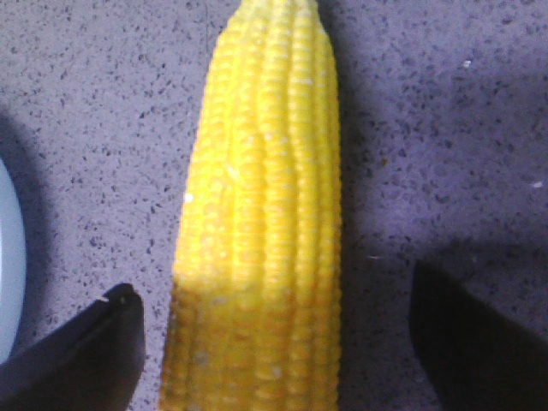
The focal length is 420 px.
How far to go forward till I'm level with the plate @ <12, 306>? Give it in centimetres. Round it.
The plate @ <12, 306> is 5 centimetres ahead.

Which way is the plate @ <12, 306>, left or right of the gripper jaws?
Left, judging by the image.

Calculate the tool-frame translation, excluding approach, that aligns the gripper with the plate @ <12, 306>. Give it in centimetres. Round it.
It's 11 centimetres left and 4 centimetres down.

